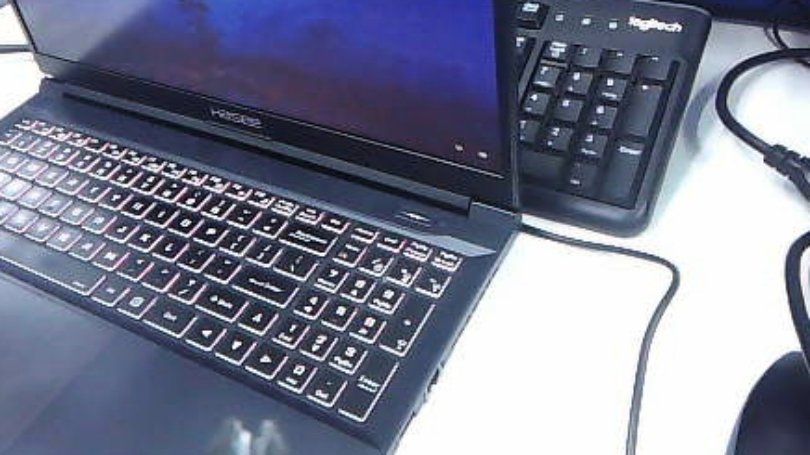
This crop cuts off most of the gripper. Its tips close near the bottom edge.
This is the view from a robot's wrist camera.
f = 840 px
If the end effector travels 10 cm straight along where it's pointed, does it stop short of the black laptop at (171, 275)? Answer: yes
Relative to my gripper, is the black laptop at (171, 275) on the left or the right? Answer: left
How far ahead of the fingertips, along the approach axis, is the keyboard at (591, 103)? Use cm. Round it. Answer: 36 cm
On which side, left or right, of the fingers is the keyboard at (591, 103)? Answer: right
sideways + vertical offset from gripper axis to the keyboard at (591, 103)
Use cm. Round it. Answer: 15 cm right and 17 cm down
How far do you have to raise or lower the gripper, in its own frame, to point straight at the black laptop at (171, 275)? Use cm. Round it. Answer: 23 cm down
